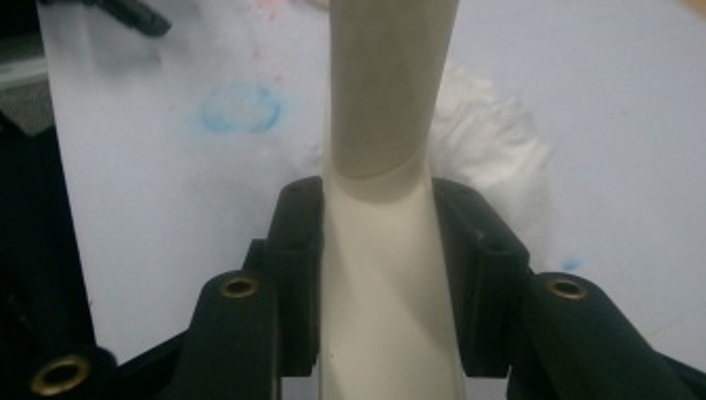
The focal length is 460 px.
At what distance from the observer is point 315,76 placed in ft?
1.008

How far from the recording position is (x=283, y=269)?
0.254 ft

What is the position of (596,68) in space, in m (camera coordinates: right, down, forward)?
(0.179, -0.097, 0.340)

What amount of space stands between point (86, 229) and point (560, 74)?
1.057ft

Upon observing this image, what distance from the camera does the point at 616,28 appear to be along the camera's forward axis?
0.372 metres

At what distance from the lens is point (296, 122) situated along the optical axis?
0.282 metres

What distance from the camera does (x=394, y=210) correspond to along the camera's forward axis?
0.096 m

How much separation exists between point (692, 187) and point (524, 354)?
0.907 ft

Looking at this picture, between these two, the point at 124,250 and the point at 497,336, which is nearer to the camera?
the point at 497,336

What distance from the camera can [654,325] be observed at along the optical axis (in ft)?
0.746

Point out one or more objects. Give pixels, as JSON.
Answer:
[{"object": "cream handle", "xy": [388, 109]}]

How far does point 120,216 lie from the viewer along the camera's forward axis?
0.771 feet

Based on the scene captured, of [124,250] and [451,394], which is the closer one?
[451,394]

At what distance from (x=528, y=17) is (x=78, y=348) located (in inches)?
15.45

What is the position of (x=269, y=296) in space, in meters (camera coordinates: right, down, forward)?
(-0.013, 0.015, 0.069)

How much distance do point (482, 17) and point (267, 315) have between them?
0.357m

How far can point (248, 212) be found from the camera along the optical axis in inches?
9.53
